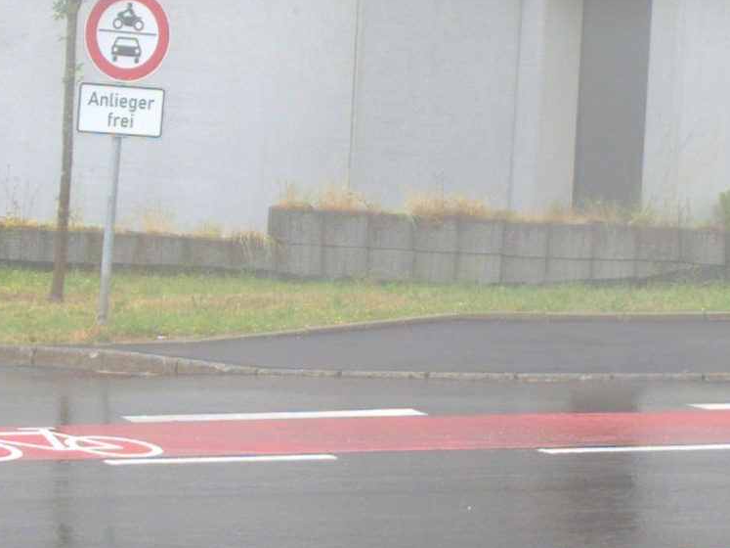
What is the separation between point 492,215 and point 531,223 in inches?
13.3

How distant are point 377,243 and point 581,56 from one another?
5777mm

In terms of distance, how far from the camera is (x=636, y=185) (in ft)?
107

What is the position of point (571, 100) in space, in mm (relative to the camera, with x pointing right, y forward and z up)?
(2062, 33522, 1719)

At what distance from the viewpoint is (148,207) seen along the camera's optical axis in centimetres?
3343

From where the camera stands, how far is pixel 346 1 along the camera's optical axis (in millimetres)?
33708

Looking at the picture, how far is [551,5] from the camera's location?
34137 millimetres

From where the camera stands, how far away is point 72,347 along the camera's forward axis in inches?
791

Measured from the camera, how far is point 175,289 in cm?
2593

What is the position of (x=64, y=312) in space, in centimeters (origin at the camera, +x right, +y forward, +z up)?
(-204, 2259, -26)

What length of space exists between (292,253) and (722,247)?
3792 mm

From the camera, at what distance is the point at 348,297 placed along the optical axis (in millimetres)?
24574

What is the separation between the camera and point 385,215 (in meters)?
28.4

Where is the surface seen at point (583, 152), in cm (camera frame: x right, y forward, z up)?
(219, 3360, 121)

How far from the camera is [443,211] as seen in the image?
93.7ft
